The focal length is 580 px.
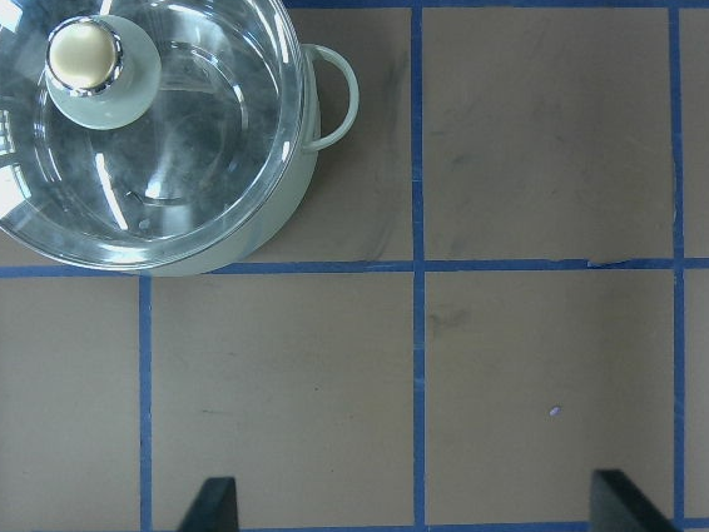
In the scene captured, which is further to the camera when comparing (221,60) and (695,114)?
(695,114)

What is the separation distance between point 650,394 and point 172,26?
516mm

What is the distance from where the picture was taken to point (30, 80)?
0.43 m

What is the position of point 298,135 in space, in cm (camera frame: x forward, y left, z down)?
(38.7, 3.7, -8.7)

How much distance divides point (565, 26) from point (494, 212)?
181 millimetres

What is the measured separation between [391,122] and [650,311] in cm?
29.1

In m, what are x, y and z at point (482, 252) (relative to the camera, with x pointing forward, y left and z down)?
(0.520, -0.116, -0.012)

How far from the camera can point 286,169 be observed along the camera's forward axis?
15.22 inches

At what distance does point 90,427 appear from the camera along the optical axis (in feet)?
1.71

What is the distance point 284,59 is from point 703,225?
0.40 m

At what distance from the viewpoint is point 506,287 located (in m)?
0.52

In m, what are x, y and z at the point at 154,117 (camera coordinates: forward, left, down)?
(0.438, 0.149, -0.112)

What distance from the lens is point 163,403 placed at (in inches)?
20.46

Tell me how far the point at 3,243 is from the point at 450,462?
444 mm

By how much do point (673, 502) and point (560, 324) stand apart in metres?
0.19

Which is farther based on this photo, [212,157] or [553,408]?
[553,408]

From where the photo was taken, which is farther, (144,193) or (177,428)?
(177,428)

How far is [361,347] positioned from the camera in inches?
20.45

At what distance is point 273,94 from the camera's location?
43.6 cm

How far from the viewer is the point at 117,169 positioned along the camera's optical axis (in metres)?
0.44

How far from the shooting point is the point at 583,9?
520mm
